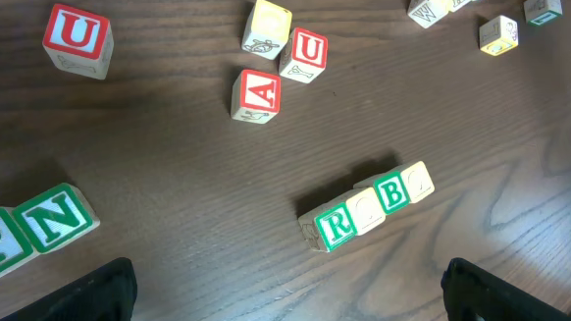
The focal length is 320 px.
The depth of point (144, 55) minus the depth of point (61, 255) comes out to 4.1 cm.
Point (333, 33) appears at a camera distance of 30.8 cm.
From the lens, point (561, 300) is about 37.0 cm away.
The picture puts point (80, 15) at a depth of 19.6 cm.
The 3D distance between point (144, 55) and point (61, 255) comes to 14.8 cm.
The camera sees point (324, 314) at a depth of 25.5 cm.
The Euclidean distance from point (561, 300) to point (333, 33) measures 40.8 cm.
